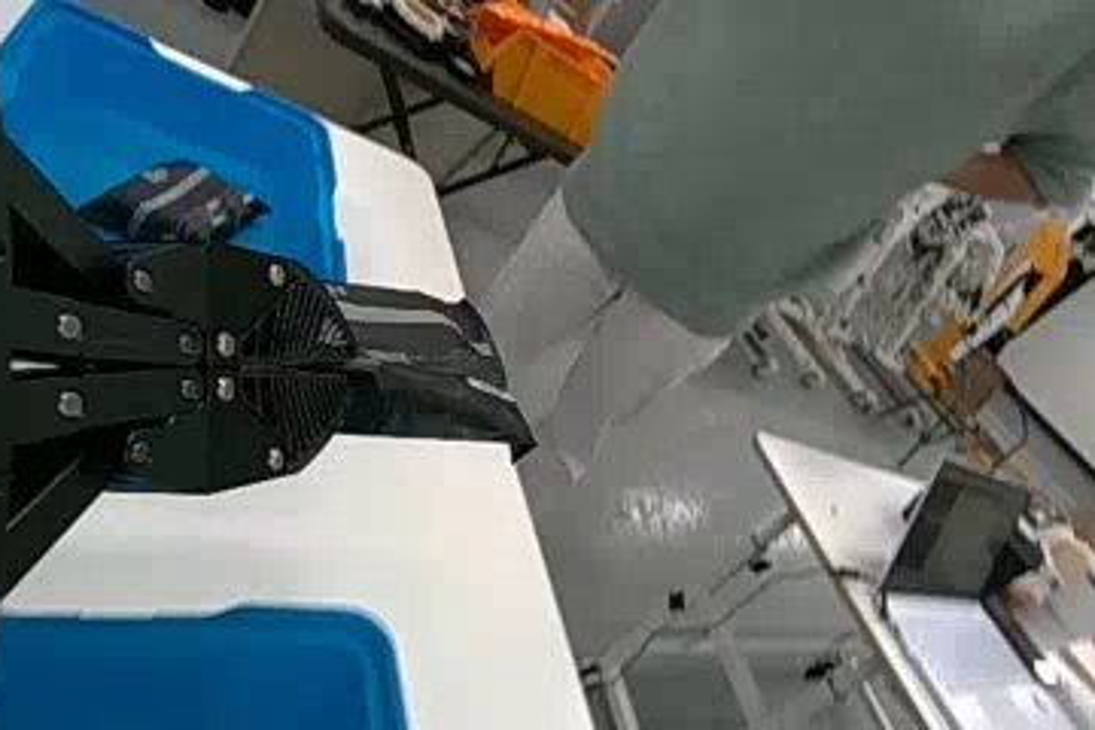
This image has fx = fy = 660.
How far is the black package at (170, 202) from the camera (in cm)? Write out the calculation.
True size ≈ 13.3 cm
Opposite edges: (89, 202), (263, 202)
Size in pixels = 263 - 89 = 174 px
Distance = focal length · true size / size in pixels = 660 · 13.3 / 174 = 50.4 cm
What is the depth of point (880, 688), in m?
2.118
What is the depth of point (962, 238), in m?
3.629
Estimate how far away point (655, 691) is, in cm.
155.3
